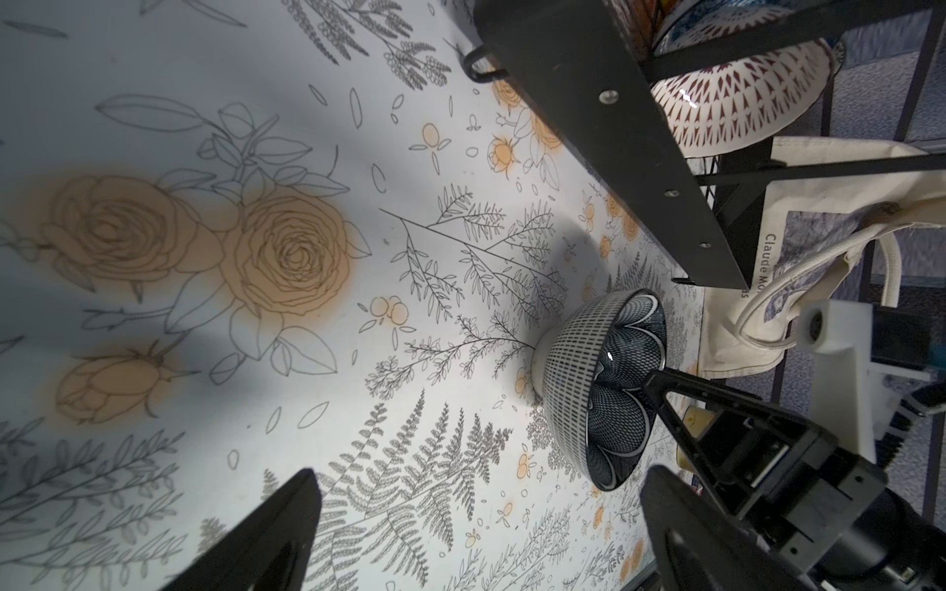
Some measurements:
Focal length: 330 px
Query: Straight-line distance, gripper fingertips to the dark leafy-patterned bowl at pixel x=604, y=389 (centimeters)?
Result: Something like 17.8 cm.
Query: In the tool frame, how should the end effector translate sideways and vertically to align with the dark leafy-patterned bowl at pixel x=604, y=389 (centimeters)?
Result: It's 9.3 cm to the right and 8.3 cm down in the gripper's frame.
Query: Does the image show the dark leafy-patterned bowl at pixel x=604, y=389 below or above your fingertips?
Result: In the image, the dark leafy-patterned bowl at pixel x=604, y=389 is above the fingertips.
